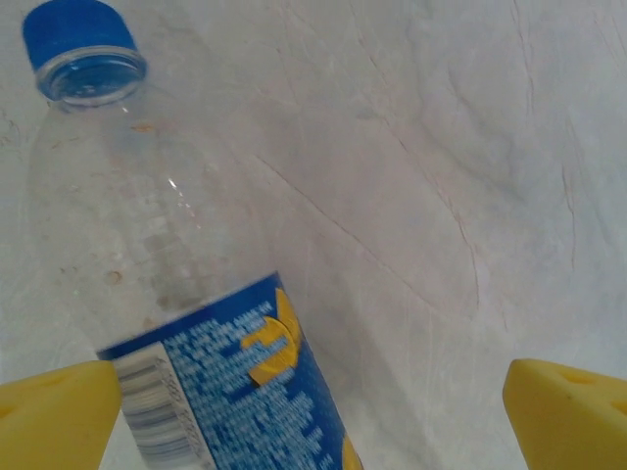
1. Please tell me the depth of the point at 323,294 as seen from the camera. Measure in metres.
0.159
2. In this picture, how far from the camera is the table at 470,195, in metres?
0.176
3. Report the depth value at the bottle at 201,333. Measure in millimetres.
94
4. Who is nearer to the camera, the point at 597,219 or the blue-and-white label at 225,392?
blue-and-white label at 225,392
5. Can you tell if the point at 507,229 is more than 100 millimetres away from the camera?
yes
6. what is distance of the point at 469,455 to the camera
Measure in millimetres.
164
